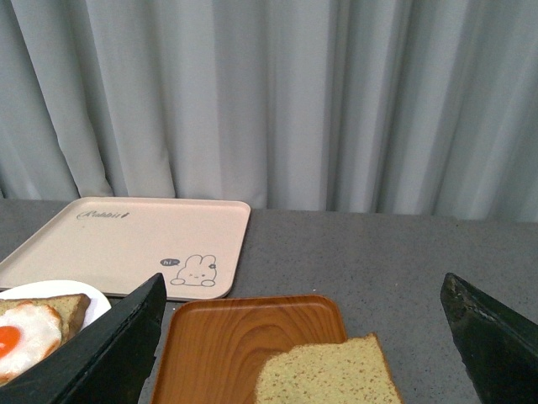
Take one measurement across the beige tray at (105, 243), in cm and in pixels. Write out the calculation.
True size ≈ 37.4 cm
Opposite edges: (23, 243), (239, 252)
Apparent size = sqrt((239 - 23)^2 + (252 - 243)^2) = 216 px
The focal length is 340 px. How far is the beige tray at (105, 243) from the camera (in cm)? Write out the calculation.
Distance = focal length * true size / apparent size = 340 * 37.4 / 216 = 58.9 cm
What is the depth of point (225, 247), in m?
0.575
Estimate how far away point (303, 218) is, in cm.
66.9
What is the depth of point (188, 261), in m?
0.545
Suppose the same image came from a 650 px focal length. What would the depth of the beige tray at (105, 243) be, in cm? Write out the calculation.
Distance = focal length * true size / apparent size = 650 * 37.4 / 216 = 112.5 cm
